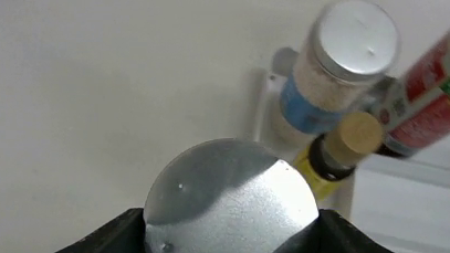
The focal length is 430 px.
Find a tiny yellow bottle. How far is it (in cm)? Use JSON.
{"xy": [336, 149], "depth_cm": 26.5}
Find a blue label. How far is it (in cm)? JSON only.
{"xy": [305, 108], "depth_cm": 33.7}
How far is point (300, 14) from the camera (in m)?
0.459
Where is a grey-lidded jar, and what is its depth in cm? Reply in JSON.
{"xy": [231, 227], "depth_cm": 12.9}
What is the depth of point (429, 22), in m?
0.482
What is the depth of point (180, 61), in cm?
42.3
